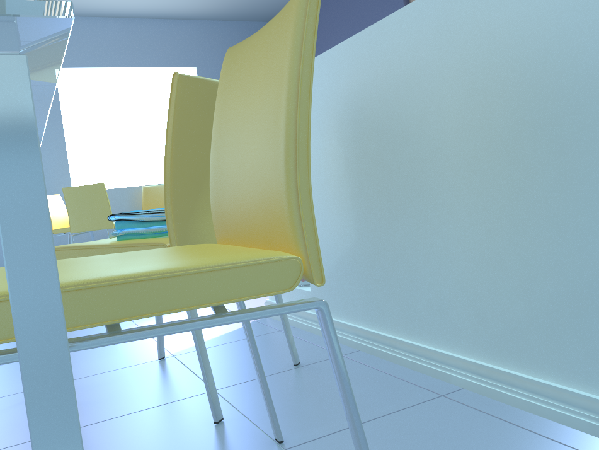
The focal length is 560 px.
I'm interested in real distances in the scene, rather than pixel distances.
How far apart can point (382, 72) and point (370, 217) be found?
35cm

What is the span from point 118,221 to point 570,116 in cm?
93

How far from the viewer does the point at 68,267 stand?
28.7 inches

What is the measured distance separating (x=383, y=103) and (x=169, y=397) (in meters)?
0.84

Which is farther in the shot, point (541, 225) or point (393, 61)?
point (393, 61)

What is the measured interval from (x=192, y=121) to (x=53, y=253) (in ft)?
2.58

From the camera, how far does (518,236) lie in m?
0.99

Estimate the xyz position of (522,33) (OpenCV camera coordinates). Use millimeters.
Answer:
(368, -316, 926)

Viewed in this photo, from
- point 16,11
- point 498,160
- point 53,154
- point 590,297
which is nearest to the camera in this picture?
point 16,11

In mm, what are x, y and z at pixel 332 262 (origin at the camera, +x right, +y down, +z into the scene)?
(95, 107, 1593)

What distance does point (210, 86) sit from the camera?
1155 millimetres

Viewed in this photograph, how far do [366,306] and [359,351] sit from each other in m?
0.13

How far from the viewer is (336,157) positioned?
150 cm

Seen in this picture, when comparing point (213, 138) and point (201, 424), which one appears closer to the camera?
point (213, 138)

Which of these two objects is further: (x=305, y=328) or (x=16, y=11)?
(x=305, y=328)

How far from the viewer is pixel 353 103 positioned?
4.57 ft

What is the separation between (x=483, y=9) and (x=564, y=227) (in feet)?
1.34

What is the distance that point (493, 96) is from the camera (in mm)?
998

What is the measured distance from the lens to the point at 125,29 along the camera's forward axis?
5918 mm

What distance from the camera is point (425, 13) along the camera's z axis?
112 cm

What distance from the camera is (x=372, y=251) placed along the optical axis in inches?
55.3

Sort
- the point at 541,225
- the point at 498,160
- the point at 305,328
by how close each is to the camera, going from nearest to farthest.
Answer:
1. the point at 541,225
2. the point at 498,160
3. the point at 305,328

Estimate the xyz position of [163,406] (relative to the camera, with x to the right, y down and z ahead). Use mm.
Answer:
(-305, 406, 1252)
